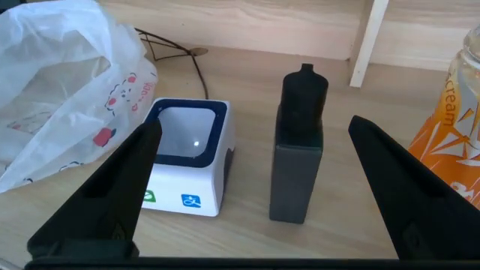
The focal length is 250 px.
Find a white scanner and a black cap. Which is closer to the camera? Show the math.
White scanner: pixel (187, 162), depth ≈ 23.1 cm
Black cap: pixel (304, 101), depth ≈ 16.9 cm
Compare the depths: 16.9 < 23.1
Answer: black cap
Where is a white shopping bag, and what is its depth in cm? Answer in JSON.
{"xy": [61, 89], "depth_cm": 45.4}
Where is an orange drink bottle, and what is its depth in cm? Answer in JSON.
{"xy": [458, 142], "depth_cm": 16.2}
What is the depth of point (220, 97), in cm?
42.4
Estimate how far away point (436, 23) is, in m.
0.38
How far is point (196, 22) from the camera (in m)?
0.56
